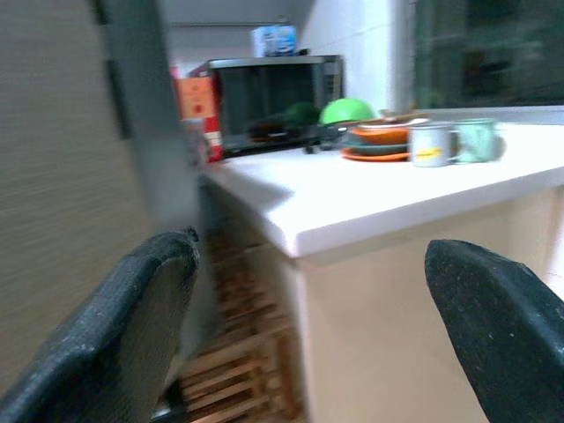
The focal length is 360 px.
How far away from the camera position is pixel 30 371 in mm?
55

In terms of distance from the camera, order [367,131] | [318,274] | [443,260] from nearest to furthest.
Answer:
[443,260]
[318,274]
[367,131]

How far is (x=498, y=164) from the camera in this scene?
0.67 m

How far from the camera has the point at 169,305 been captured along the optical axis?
0.264 feet

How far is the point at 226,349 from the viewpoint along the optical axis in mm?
494

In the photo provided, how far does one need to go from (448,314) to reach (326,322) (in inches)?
17.02

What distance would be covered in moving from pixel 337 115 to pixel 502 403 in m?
0.97

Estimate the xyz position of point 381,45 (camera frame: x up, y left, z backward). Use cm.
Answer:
(46.2, -26.7, -99.5)

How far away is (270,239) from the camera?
50.6cm

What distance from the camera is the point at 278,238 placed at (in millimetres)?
471

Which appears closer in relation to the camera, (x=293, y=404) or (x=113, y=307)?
(x=113, y=307)

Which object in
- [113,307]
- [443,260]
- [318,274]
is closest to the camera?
[113,307]

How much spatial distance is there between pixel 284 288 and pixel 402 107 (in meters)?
0.71

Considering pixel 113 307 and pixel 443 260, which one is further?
pixel 443 260

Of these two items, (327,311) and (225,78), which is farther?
(225,78)

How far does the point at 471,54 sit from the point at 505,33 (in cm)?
7.9

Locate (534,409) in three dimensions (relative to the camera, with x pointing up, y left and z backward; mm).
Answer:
(-35, -44, -63)

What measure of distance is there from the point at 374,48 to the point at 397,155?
40.7cm

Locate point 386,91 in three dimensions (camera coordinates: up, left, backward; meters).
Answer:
(0.339, -0.286, -1.012)

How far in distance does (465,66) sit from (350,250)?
722 millimetres

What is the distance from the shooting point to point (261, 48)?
4.011 ft

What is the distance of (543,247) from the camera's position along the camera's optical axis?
0.68m

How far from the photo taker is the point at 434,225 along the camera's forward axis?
1.739ft
